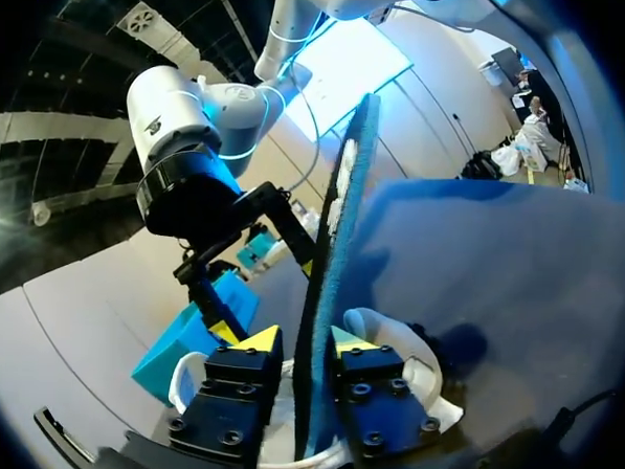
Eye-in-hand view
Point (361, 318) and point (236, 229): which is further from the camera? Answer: Point (236, 229)
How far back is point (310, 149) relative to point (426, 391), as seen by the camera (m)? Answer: 1.934 metres
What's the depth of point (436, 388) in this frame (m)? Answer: 0.097 metres
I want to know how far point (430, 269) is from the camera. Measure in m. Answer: 0.277 metres
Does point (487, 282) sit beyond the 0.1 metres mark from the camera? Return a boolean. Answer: True
